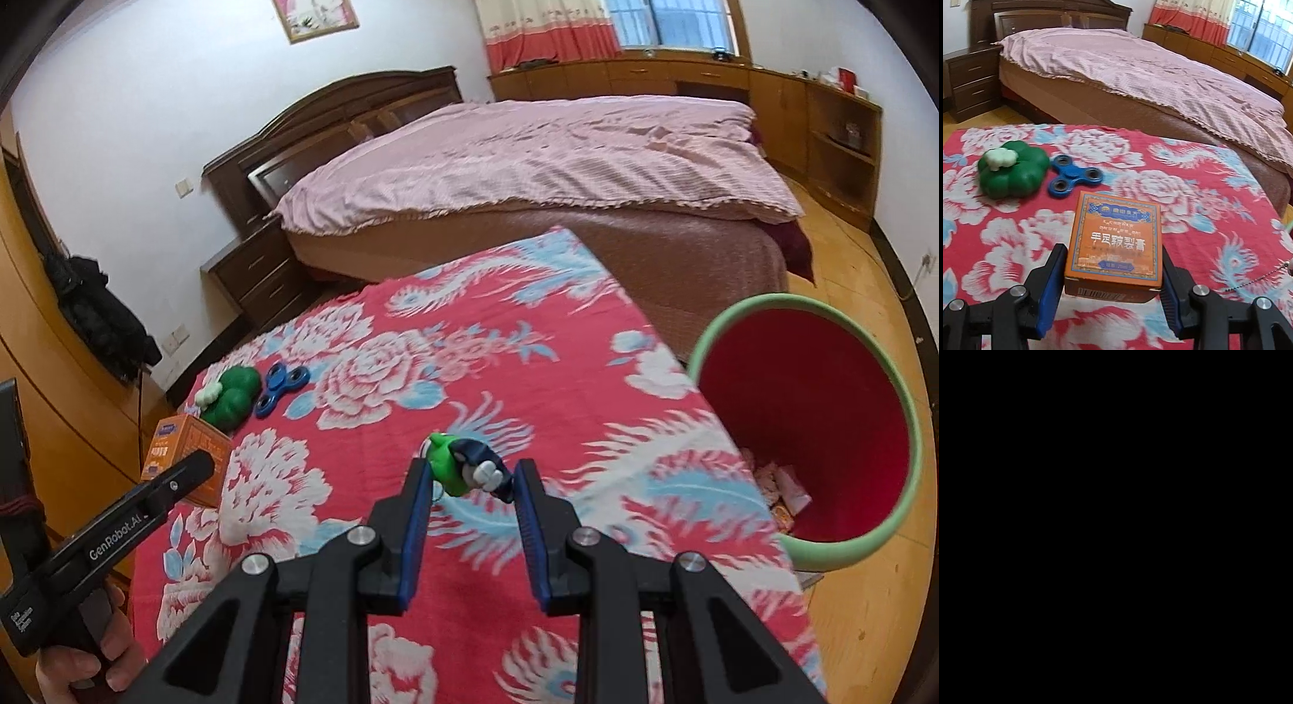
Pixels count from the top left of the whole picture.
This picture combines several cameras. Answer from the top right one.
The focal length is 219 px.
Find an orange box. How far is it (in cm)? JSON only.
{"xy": [1116, 242], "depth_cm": 9.8}
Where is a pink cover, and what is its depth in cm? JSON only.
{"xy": [1149, 79], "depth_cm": 85.6}
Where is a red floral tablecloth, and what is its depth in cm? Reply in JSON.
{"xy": [1008, 242], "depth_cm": 19.4}
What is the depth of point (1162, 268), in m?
0.097
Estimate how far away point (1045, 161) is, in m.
0.259
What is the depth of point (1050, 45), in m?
1.168
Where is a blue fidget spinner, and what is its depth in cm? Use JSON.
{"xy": [1074, 181], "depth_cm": 26.2}
